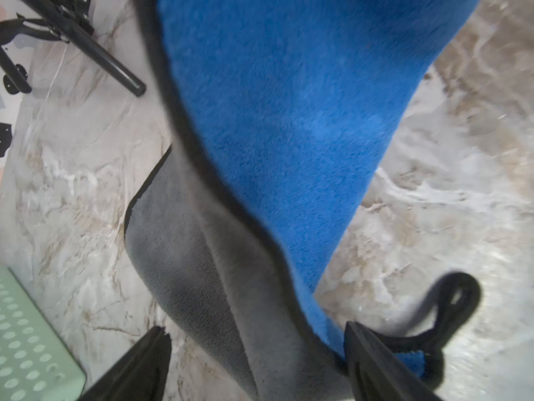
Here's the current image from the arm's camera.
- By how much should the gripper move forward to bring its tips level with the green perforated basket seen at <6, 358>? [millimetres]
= 67
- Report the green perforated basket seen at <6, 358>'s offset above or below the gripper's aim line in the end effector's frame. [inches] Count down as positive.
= 5.0
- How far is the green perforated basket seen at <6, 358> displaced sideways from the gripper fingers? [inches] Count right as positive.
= -9.4
